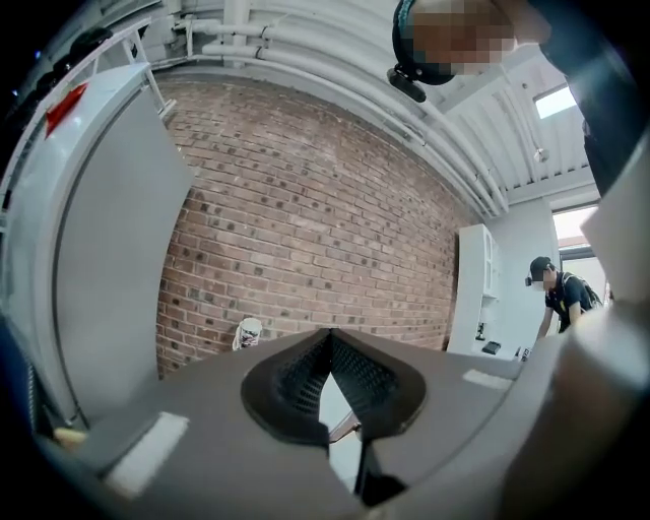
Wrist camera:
- What distance is point (278,201) from the camera at? Roughly is fine.
- 73 centimeters
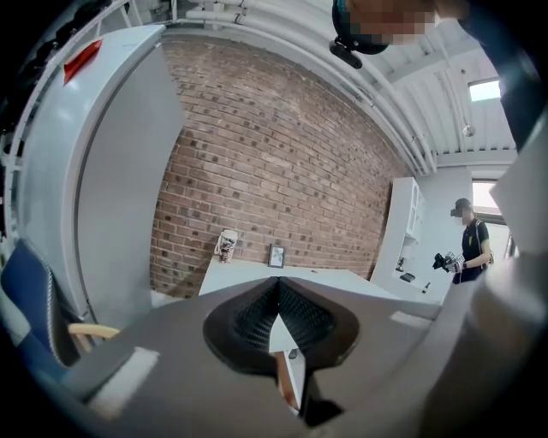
- What distance is point (225,144) from the camera at? Roughly is fine.
- 69 centimeters
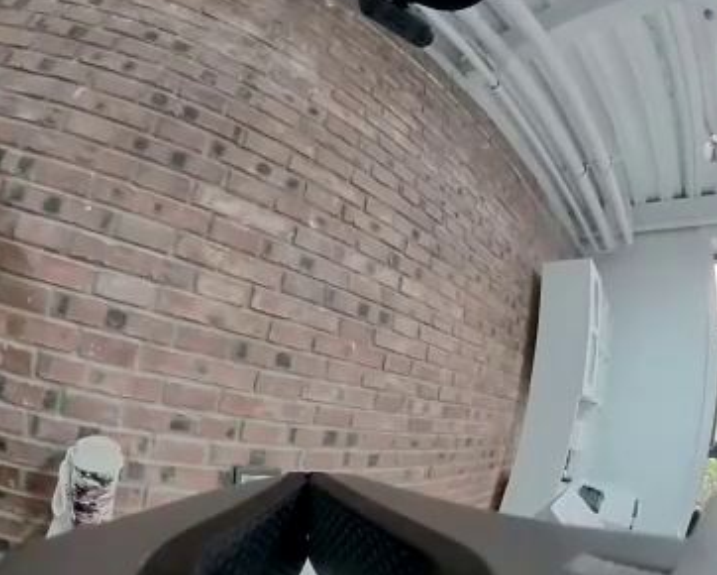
- What distance is point (284,203) from the camera at? Roughly is fine.
- 67 centimeters
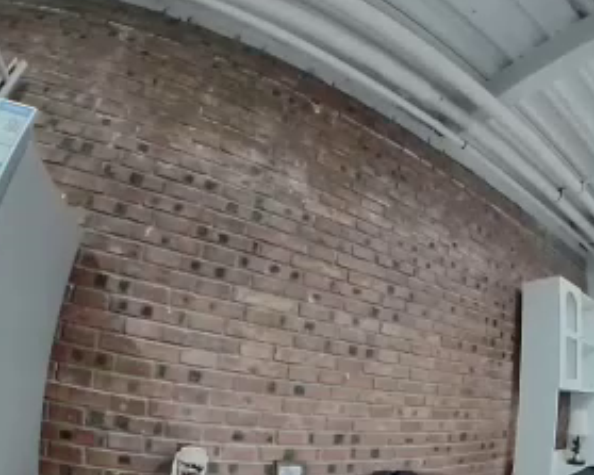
- What distance is point (299,84) from the camera at? Roughly is fine.
- 147 centimeters
